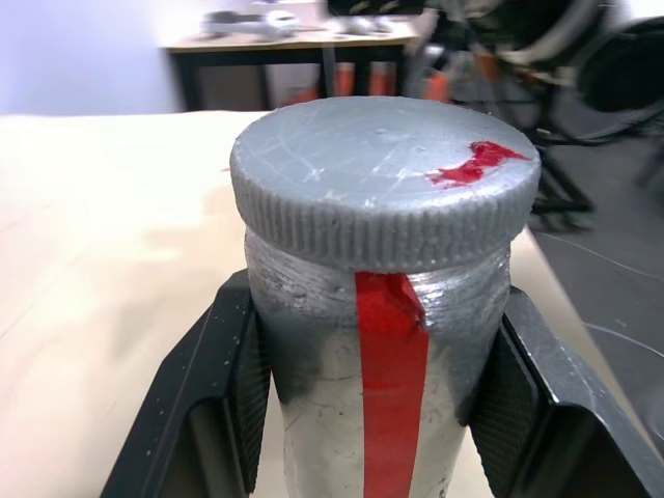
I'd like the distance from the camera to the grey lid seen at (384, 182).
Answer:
roughly 2.2 inches
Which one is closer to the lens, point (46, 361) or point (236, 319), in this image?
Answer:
point (236, 319)
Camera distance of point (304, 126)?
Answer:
roughly 2.8 inches
